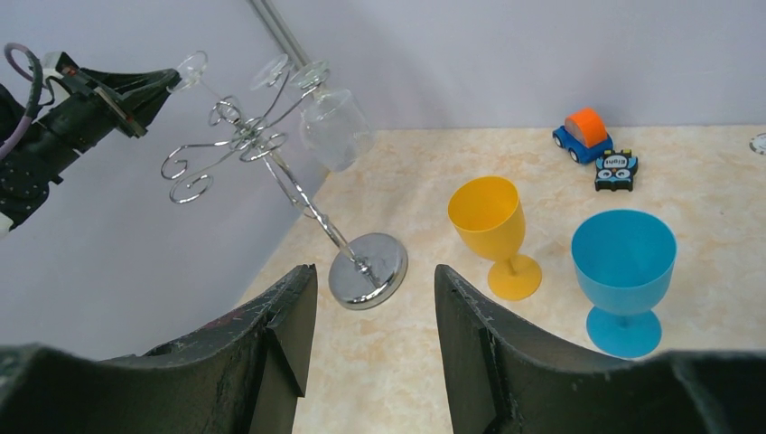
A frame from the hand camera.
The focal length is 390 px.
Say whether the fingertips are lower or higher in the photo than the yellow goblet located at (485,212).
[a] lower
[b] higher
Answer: [a] lower
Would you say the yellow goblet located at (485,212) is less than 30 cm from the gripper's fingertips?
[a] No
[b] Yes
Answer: [a] No
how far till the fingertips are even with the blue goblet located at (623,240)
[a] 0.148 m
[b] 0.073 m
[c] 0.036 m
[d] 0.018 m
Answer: [a] 0.148 m
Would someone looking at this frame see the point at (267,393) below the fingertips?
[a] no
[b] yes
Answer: [b] yes
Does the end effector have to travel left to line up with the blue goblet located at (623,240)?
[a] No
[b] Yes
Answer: [a] No
